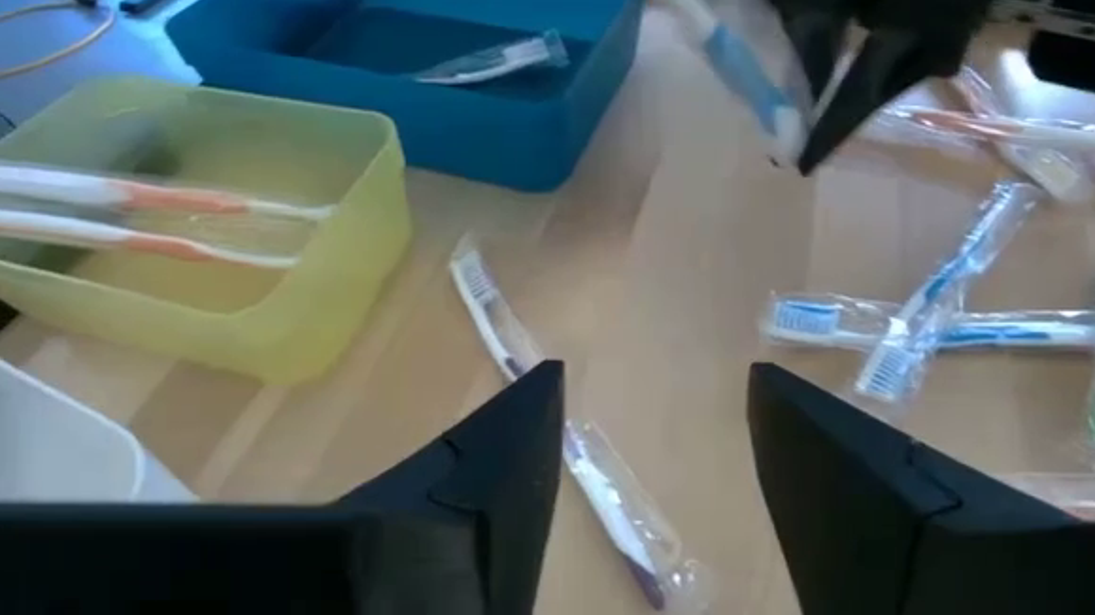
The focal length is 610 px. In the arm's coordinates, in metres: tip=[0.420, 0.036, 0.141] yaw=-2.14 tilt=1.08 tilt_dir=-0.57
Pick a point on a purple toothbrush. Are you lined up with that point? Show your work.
Purple toothbrush: at (608, 500)
Going straight down, the gripper lands at: (628, 608)
Gap right in the picture ≈ -0.007 m
Gap up in the picture ≈ 0.035 m
Picture right, in the arm's axes = (cos(yaw), sin(yaw)) = (cos(-2.14), sin(-2.14)) = (-0.539, -0.842)
Picture up, in the arm's axes = (-sin(yaw), cos(yaw)) = (0.842, -0.539)
Move = gap right × picture right + gap up × picture up = -0.007 × (-0.539, -0.842) + 0.035 × (0.842, -0.539) = (0.033, -0.013) m
Target = tip + move = (0.420, 0.036) + (0.033, -0.013) = (0.453, 0.023) m
Distance to move = √(0.033² + (-0.013)²) = 0.035 m
Lined up (within 0.02 m)? 0.035 ≥ 0.02, so no
